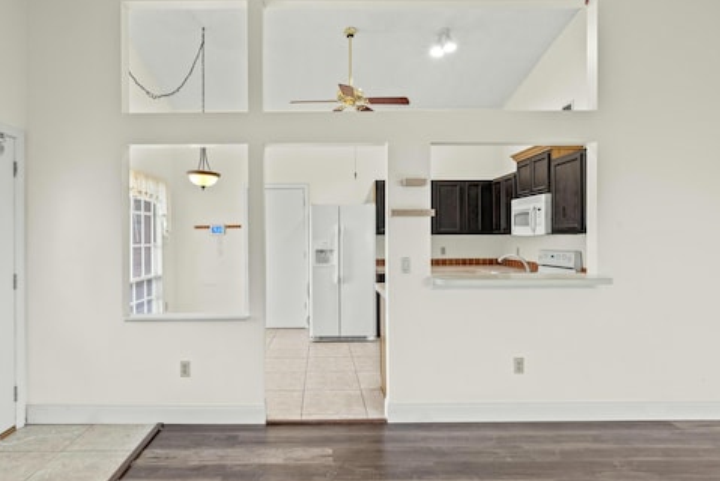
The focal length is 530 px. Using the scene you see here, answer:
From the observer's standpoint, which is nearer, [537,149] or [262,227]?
[262,227]

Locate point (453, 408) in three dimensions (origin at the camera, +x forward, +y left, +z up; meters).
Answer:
(3.63, -0.62, -1.13)

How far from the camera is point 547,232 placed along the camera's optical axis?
201 inches

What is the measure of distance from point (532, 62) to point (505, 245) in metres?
2.36

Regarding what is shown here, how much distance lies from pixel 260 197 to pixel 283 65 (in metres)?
2.80

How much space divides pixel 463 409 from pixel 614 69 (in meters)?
2.49

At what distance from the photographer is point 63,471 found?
9.17 feet

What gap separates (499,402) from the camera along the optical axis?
3668 mm

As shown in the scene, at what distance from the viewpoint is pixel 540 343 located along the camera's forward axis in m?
3.68

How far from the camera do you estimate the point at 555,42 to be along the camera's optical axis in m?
5.73

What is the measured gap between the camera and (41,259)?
11.2 ft

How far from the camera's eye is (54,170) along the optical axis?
3425 mm

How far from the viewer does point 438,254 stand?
7.22 m

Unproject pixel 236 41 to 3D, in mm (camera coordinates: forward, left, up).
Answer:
(5310, 1252, 2016)

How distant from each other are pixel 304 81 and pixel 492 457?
14.9ft

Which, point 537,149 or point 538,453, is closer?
point 538,453

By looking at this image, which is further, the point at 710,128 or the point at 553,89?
the point at 553,89

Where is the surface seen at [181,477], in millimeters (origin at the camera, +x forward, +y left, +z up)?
(2772, 951, -1256)

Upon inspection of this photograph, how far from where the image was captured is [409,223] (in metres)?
3.62

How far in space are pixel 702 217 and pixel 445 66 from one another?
329 centimetres

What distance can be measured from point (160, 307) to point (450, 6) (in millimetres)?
4901
